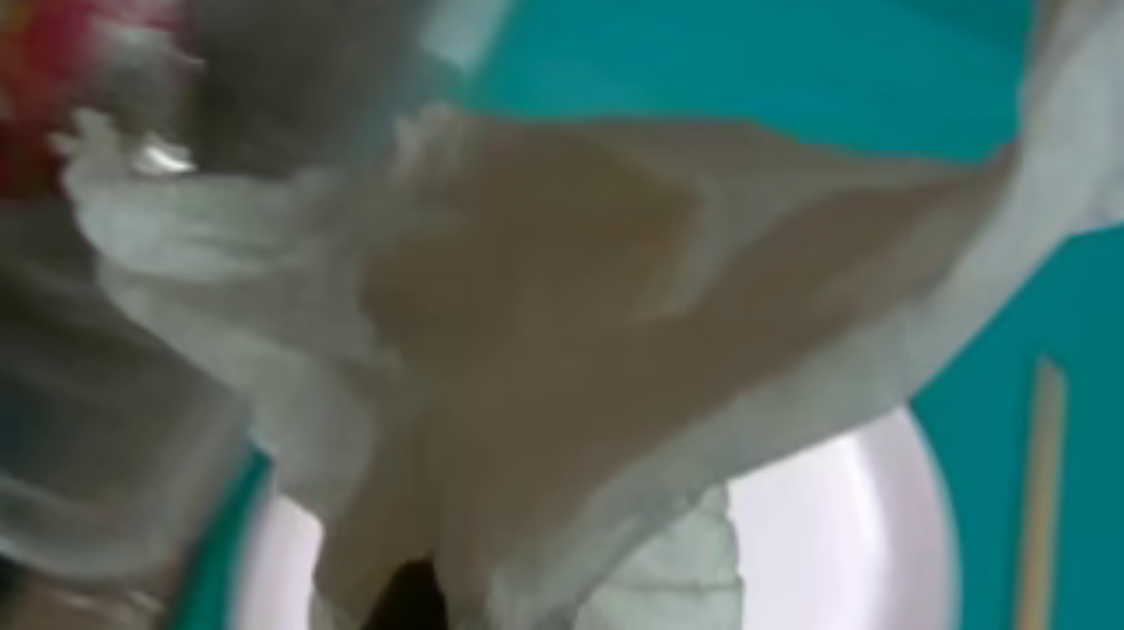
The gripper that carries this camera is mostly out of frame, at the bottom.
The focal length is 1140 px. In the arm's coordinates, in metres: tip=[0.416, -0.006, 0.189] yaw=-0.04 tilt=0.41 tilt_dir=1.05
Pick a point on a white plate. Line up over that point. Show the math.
White plate: pixel (849, 509)
Going straight down, the gripper lands at: (312, 277)
Error right in the image ≈ 0.144 m
Error up in the image ≈ -0.064 m
Image right, in the arm's axes = (cos(yaw), sin(yaw)) = (cos(-0.04), sin(-0.04)) = (0.999, -0.040)
Image up, in the arm's axes = (-sin(yaw), cos(yaw)) = (0.040, 0.999)
Move = error right * image right + error up * image up = 0.144 * (0.999, -0.040) + (-0.064) * (0.040, 0.999) = (0.141, -0.070) m
New position = tip + move = (0.416, -0.006) + (0.141, -0.070) = (0.557, -0.076) m
Distance to move = sqrt(0.141^2 + (-0.070)^2) = 0.157 m
Lined up before moving (within 0.02 m)? 0.157 >= 0.02, so no
